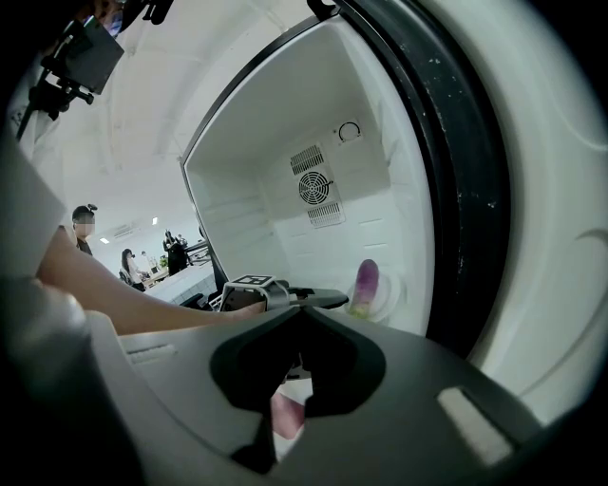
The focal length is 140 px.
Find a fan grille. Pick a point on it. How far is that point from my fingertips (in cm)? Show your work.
Where the fingertips would meet: pixel (295, 307), depth ~ 10.7 cm
Fan grille: pixel (313, 182), depth ~ 35.4 cm
Ahead = object depth - fingertip depth = 35.4 - 10.7 = 24.7 cm
Right of the fingertips ~ 3.0 cm
Down from the fingertips ~ -20.0 cm
Total distance = sqrt(ahead**2 + right**2 + down**2) = sqrt(24.7**2 + 3.0**2 + (-20.0)**2) = 31.9 cm
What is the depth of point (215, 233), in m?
0.31
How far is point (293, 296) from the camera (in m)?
0.22
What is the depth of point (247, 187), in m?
0.40
